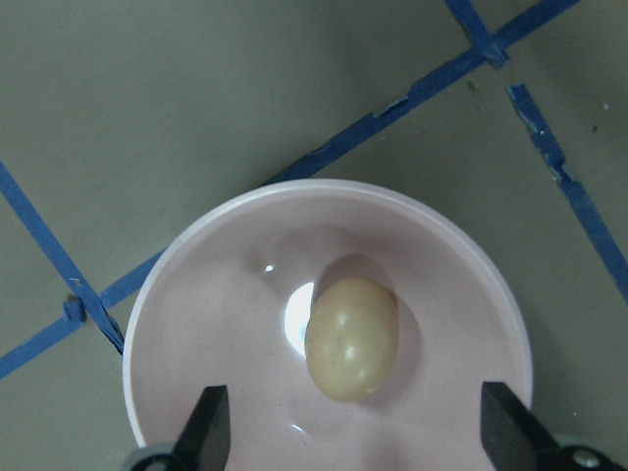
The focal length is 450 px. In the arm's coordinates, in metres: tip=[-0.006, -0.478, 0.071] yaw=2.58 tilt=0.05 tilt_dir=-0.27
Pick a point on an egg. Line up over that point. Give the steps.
Egg: at (351, 333)
Spot straight below the gripper: (349, 365)
Gap right in the picture ≈ 0.001 m
Gap up in the picture ≈ 0.014 m
Picture right, in the arm's axes = (cos(yaw), sin(yaw)) = (cos(2.58), sin(2.58)) = (-0.846, 0.533)
Picture up, in the arm's axes = (-sin(yaw), cos(yaw)) = (-0.533, -0.846)
Move = gap right × picture right + gap up × picture up = 0.001 × (-0.846, 0.533) + 0.014 × (-0.533, -0.846) = (-0.008, -0.011) m
New position = tip + move = (-0.006, -0.478) + (-0.008, -0.011) = (-0.014, -0.489) m
Length of the move = √((-0.008)² + (-0.011)²) = 0.014 m
Lined up before the move (within 0.02 m)? 0.014 < 0.02, so yes
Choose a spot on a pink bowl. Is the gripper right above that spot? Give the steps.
Pink bowl: at (221, 311)
Spot straight below the gripper: (349, 365)
Gap right in the picture ≈ -0.059 m
Gap up in the picture ≈ 0.017 m
Picture right, in the arm's axes = (cos(yaw), sin(yaw)) = (cos(2.58), sin(2.58)) = (-0.846, 0.533)
Picture up, in the arm's axes = (-sin(yaw), cos(yaw)) = (-0.533, -0.846)
Move = gap right × picture right + gap up × picture up = -0.059 × (-0.846, 0.533) + 0.017 × (-0.533, -0.846) = (0.041, -0.046) m
New position = tip + move = (-0.006, -0.478) + (0.041, -0.046) = (0.035, -0.524) m
Length of the move = √(0.041² + (-0.046)²) = 0.062 m
Lined up (within 0.02 m)? 0.062 ≥ 0.02, so no
